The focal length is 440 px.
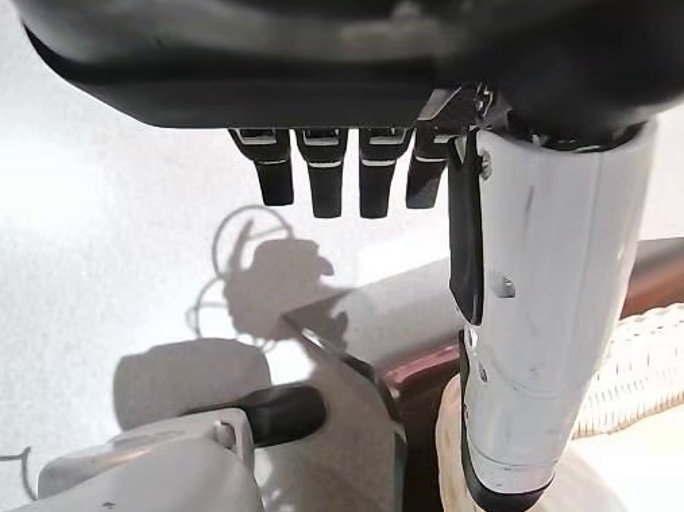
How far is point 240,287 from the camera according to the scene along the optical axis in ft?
1.875

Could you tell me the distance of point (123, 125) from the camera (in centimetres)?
57.6

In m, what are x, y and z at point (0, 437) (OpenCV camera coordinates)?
(-0.372, 0.198, 0.492)

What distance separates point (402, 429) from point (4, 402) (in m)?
0.498

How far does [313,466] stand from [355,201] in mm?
352

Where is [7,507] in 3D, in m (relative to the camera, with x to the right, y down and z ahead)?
(-0.358, 0.270, 0.484)

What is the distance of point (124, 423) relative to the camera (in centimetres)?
51.9

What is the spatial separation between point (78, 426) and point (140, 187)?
28.9 cm

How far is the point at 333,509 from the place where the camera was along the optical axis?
0.556 meters

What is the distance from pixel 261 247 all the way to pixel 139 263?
148 mm

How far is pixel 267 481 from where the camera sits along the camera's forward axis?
0.545 metres

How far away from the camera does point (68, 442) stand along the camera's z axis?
50.5cm

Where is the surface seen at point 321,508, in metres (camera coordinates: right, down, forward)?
(-0.025, 0.313, 0.554)

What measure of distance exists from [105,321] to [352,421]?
0.328 meters

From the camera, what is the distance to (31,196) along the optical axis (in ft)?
1.762

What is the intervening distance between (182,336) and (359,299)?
0.748ft

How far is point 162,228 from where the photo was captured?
564 millimetres

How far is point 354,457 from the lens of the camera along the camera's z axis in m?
0.569
